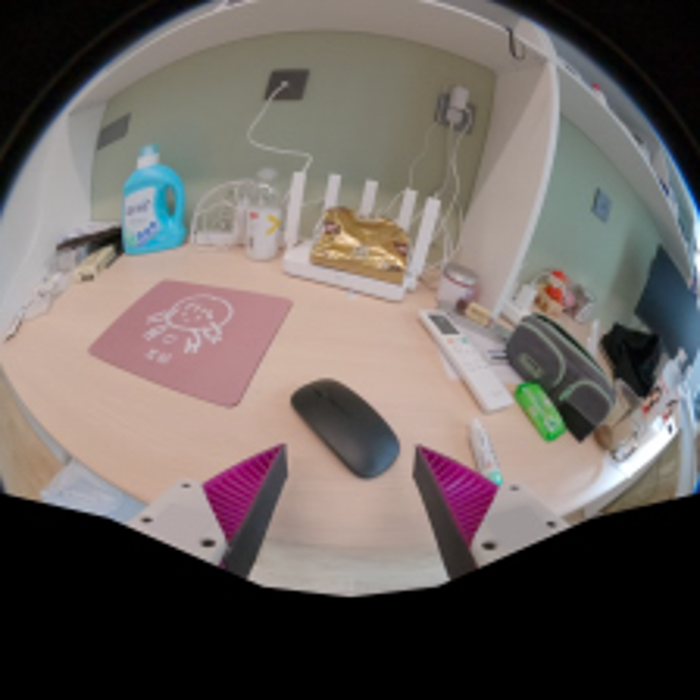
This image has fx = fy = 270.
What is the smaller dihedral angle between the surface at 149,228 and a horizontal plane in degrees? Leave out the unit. 88
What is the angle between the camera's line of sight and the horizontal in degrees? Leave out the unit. 39
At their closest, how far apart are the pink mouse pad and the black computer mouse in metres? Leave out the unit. 0.054
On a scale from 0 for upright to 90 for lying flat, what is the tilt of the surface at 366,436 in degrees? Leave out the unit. 79
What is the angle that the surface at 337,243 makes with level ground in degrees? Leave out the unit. 48
